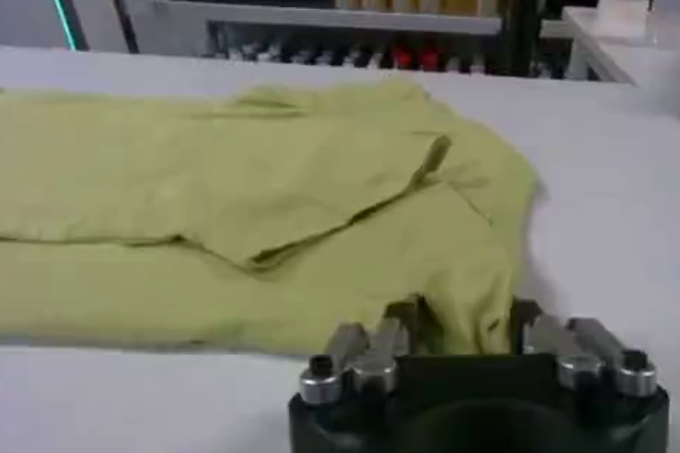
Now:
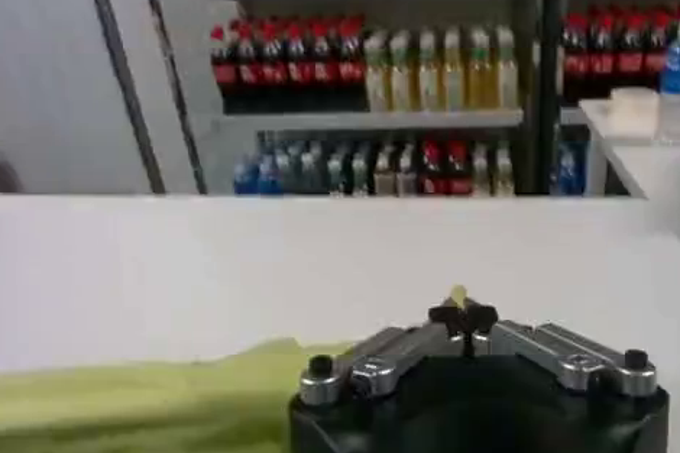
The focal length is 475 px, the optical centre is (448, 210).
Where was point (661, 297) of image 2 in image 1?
[656, 167]
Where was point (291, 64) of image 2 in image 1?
out of view
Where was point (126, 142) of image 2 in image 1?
[57, 35]
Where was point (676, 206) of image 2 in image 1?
[669, 94]
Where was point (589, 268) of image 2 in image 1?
[576, 138]
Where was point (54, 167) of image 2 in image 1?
out of view
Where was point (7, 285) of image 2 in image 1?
out of view
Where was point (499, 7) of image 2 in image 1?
out of view
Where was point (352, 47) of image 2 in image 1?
out of view
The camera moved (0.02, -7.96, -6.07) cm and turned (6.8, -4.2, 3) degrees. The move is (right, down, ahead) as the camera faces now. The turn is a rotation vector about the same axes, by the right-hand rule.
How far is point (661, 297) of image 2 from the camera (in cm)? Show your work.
Same point in image 1: (656, 167)
Lens distortion: small
Without the rotation = (656, 167) rotated by (-6.8, 4.2, -3) degrees = (697, 211)
Parallax in y = 211 − 297 = -86 px
Pixels from centre = 211 − 210 = 1 px
Depth = (focal length × move down − pixels from centre × move ahead) / parallax = (475 × (-7.96) − 1 × (-6.07)) / (-86) = (-3781 − (-6.07)) / (-86) = -3774.93 / (-86) = 43.9 cm
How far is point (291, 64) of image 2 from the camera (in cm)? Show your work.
Same point in image 1: out of view, so can't triangulate
Depth ≈ 127.6 cm
